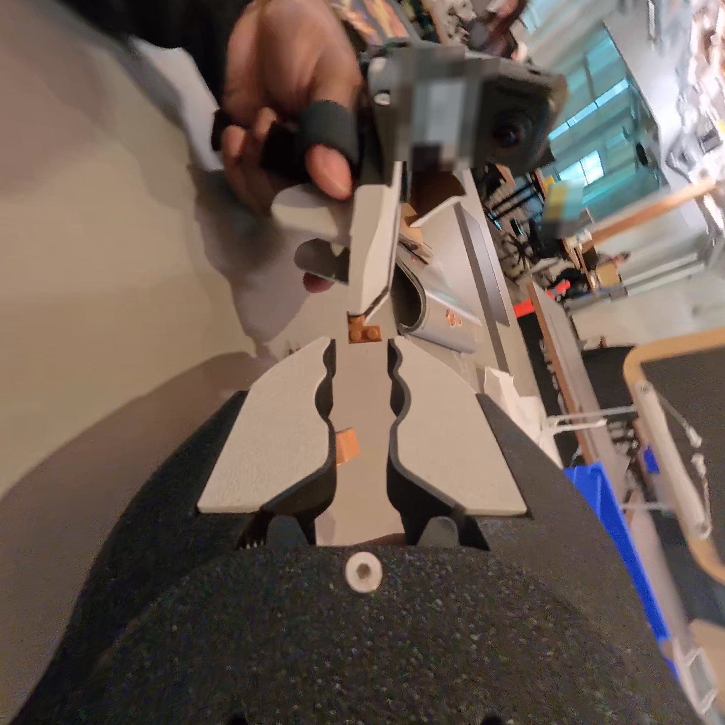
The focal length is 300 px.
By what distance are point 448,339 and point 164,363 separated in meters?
0.272

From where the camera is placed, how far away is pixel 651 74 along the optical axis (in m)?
4.757

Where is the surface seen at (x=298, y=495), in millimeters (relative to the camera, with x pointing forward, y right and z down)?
(67, -14, 29)

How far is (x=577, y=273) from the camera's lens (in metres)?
4.916

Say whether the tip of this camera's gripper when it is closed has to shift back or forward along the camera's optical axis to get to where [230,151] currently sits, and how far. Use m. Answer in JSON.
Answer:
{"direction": "forward", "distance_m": 0.027}

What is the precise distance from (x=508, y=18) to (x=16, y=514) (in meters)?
3.915

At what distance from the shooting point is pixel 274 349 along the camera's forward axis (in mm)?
202

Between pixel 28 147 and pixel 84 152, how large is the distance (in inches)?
0.82

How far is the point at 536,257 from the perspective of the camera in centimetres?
440.1

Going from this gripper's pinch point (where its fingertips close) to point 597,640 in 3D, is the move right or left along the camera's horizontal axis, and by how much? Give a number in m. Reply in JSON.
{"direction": "right", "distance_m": 0.034}

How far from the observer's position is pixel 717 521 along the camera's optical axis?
0.406 meters

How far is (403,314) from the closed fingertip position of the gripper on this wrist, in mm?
197

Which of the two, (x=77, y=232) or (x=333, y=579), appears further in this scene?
(x=77, y=232)

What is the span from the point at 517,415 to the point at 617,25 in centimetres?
786.7

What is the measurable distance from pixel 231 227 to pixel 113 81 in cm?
9.7

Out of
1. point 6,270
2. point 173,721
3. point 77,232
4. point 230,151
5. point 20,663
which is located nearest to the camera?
point 173,721

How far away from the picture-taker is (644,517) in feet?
5.536

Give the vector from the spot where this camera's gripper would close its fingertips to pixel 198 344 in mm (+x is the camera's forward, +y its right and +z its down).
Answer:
(24, -90, 0)

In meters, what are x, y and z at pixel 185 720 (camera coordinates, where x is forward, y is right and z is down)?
(0.036, -0.021, 0.043)

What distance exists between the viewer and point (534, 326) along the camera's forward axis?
1.700 m

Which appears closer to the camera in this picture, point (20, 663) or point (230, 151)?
point (20, 663)

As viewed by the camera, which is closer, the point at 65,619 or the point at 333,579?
the point at 333,579

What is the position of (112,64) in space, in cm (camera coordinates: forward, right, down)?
(18.2, -14.9, -17.8)

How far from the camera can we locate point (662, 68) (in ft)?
15.344

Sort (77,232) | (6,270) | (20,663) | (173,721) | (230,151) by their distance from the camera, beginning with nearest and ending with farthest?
(173,721), (20,663), (6,270), (77,232), (230,151)

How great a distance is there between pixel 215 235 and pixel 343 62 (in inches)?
4.61

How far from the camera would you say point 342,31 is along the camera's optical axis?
6.12 inches
